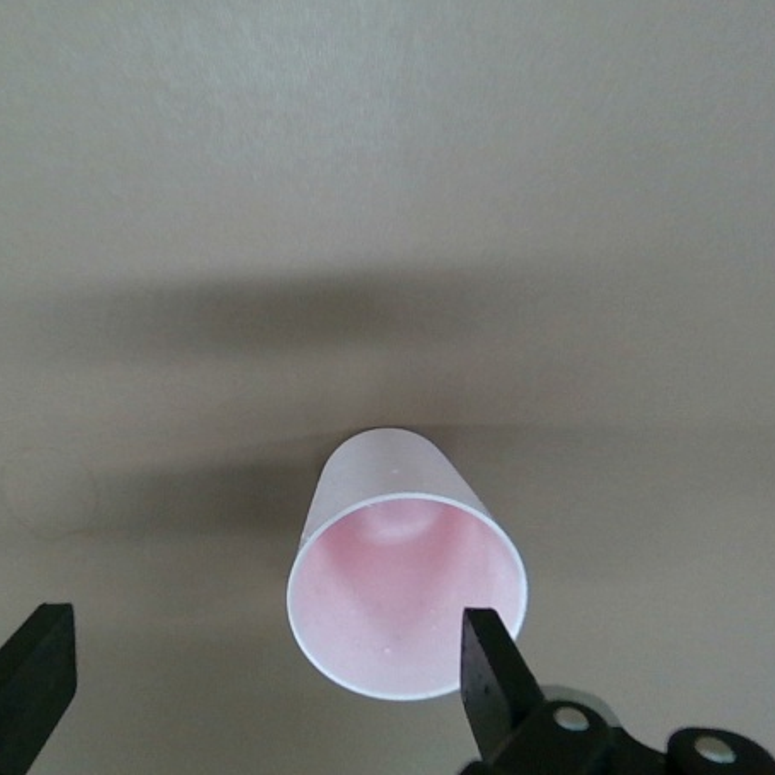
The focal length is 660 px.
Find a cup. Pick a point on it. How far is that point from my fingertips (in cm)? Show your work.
Where the fingertips would meet: at (271, 622), depth ≈ 16.4 cm
Cup: at (403, 548), depth ≈ 28.9 cm
Ahead = object depth − fingertip depth = 28.9 − 16.4 = 12.5 cm
Right of the fingertips ≈ 5.0 cm
Down from the fingertips ≈ 1.5 cm
Total distance = √(ahead² + right² + down²) = √(12.5² + 5.0² + 1.5²) = 13.5 cm
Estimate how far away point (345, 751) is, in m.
0.330
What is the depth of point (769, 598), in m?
0.306
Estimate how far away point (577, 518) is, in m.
0.292
